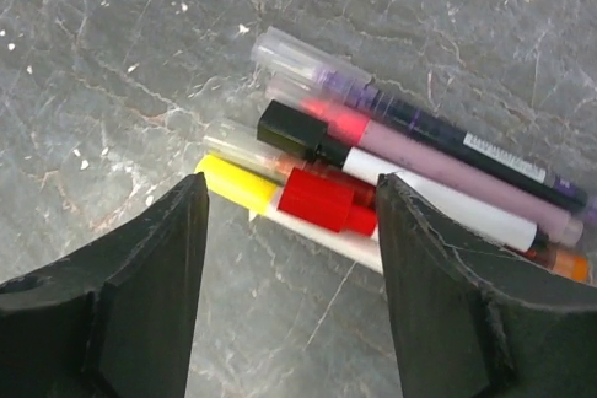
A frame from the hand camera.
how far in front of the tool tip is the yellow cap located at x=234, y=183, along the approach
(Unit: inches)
around 1.0 in
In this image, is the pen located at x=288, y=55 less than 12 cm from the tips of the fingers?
yes
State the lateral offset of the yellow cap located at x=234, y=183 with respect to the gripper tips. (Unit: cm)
left by 2.2 cm
